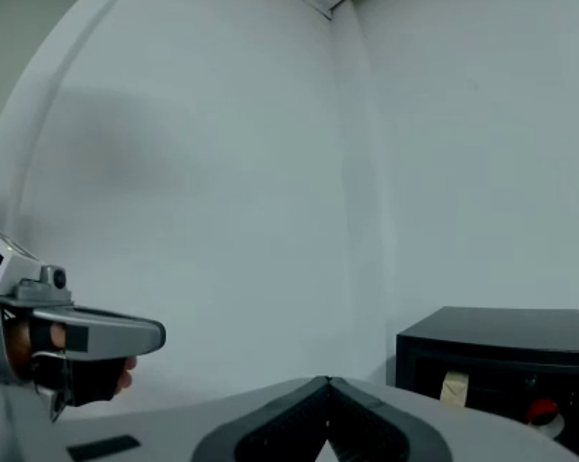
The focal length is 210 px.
Does the camera see the spot at pixel x=318, y=303 at a greater distance than the spot at pixel x=172, y=294? True or false?
True
Please compute the straight-line distance between the spot at pixel x=256, y=135 and the spot at pixel x=503, y=204. (Unit: inches) Number only.
28.3
Depth of the spot at pixel x=503, y=204 from the viewer? (Unit: inches) Number only.
16.4
please estimate depth for the spot at pixel x=385, y=196
(Unit: inches) Number only.
27.8
The spot at pixel x=256, y=135 — depth? (Unit: inches) Number only.
24.8
Let me know the depth of the spot at pixel x=342, y=325. (Unit: inches) Number only.
27.3
How far back from the lens is the spot at pixel x=434, y=250? (Unit: inches) Number only.
22.0
